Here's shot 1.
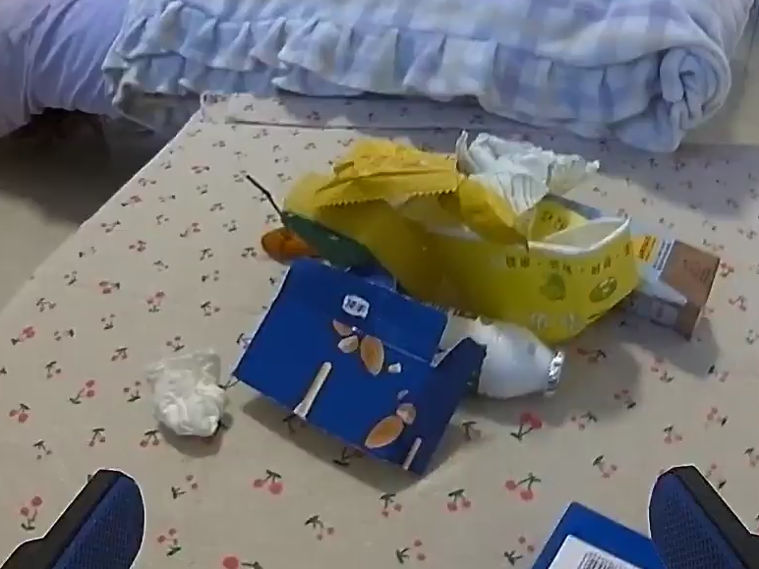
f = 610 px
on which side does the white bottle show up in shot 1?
Right
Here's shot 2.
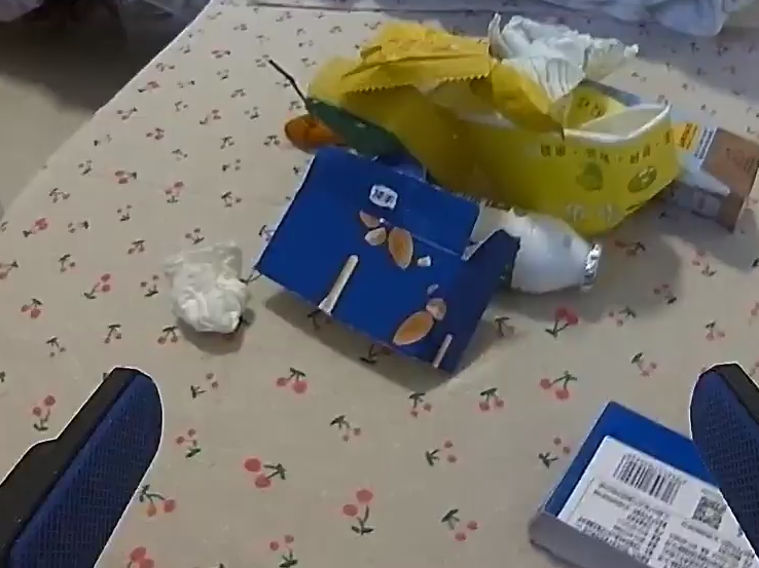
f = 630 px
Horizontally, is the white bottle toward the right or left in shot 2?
Right
